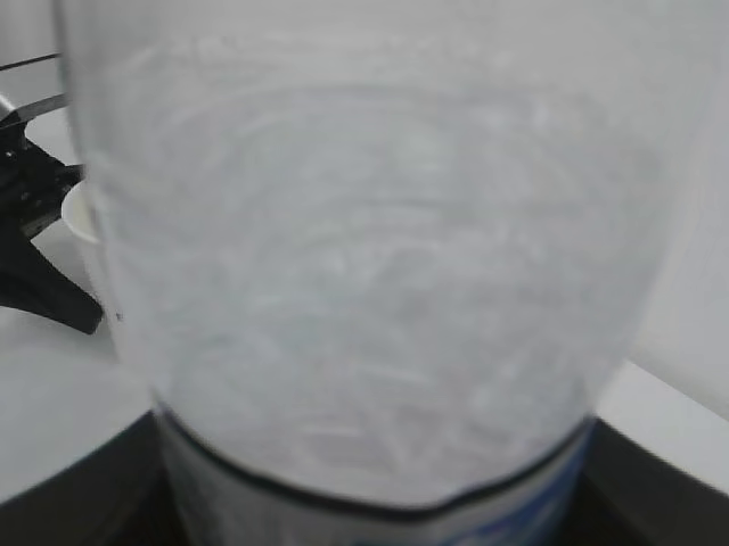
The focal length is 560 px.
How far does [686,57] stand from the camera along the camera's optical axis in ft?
1.143

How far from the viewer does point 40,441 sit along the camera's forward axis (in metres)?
0.325

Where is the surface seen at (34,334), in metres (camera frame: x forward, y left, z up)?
(0.392, 0.231, -0.057)

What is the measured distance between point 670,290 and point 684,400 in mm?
83

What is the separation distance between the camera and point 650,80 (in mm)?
363

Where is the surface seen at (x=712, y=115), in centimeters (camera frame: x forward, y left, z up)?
(35.0, -21.4, 8.6)

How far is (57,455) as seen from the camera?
31.8 cm

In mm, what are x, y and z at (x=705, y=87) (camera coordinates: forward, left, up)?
(347, -208, 102)

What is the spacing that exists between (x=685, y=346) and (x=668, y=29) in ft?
0.735

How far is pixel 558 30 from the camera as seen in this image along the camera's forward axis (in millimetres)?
376

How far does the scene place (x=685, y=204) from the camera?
381 millimetres

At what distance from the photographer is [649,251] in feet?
1.326

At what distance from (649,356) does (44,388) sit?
432 mm

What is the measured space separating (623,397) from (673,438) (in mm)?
40

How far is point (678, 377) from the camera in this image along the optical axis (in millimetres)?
428

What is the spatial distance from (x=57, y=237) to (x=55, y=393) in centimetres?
18.0

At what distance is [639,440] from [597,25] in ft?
0.917

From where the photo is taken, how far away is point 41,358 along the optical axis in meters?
0.374
